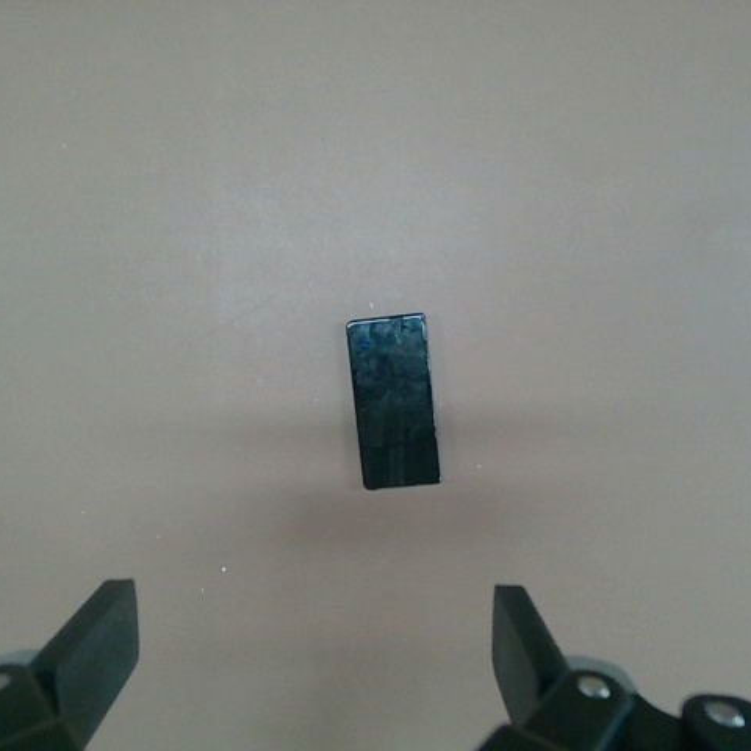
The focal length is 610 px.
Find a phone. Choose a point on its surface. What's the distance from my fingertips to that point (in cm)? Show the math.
Where the fingertips would meet: pixel (320, 598), depth: about 16.4 cm
Phone: pixel (390, 355), depth: about 54.8 cm
Ahead = object depth - fingertip depth = 54.8 - 16.4 = 38.4 cm
Right of the fingertips: about 3.8 cm
Down from the fingertips: about -8.0 cm
Total distance = sqrt(ahead^2 + right^2 + down^2) = sqrt(38.4^2 + 3.8^2 + (-8.0)^2) = 39.4 cm
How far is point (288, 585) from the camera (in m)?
0.58
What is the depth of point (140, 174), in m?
0.54
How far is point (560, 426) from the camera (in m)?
0.57
